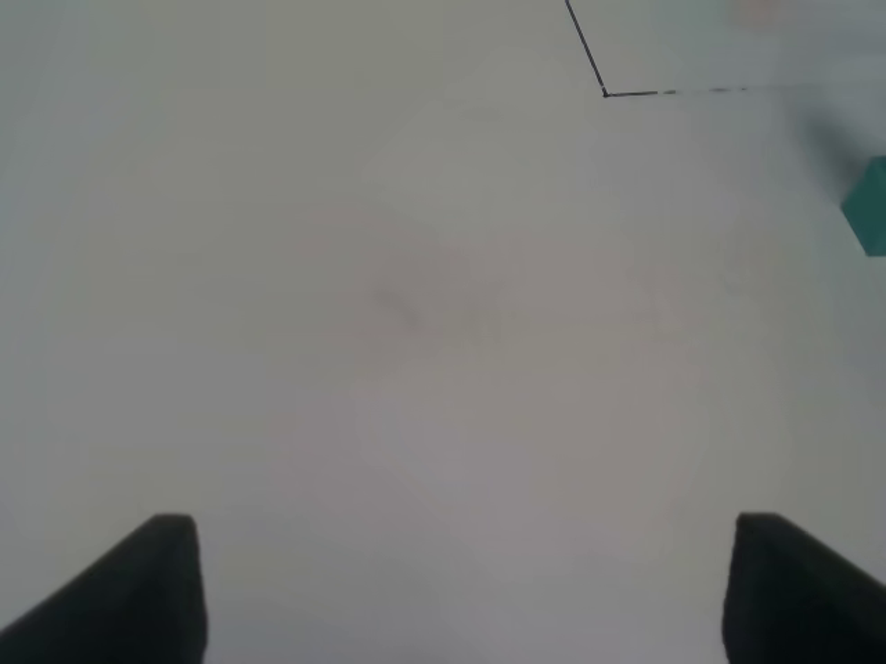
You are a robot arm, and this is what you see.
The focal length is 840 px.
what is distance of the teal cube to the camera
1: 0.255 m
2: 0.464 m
2
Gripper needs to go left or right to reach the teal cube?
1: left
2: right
2
